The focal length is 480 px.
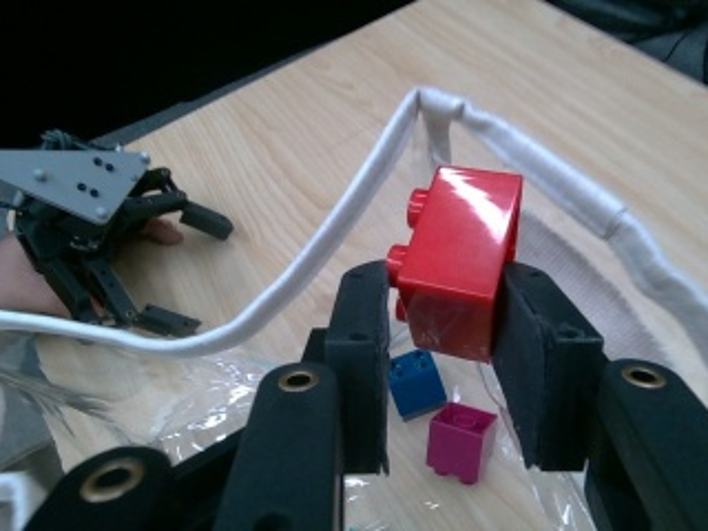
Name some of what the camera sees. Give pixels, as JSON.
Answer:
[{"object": "red brick", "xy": [463, 259]}]

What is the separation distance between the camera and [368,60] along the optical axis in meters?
0.523

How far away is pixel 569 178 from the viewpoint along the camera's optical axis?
0.131m

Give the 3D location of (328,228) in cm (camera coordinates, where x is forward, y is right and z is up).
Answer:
(13.8, -0.7, 1.0)

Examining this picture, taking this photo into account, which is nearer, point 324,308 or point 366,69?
point 324,308

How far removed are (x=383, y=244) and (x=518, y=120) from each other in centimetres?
17.9

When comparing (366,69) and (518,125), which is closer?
(518,125)

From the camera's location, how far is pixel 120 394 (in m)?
0.358

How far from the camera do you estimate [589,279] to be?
0.541 ft

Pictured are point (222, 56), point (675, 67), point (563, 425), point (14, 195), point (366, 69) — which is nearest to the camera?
point (563, 425)

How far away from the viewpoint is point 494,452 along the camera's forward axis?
28.1 centimetres

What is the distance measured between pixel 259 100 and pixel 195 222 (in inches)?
7.22

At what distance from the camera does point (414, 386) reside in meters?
0.288

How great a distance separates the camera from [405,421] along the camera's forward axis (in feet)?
0.988

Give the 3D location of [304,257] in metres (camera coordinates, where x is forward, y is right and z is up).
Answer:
(0.136, -0.013, 0.002)

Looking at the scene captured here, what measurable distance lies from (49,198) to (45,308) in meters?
0.117

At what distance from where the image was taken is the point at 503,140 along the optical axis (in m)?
0.145

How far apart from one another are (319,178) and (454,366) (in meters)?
0.214
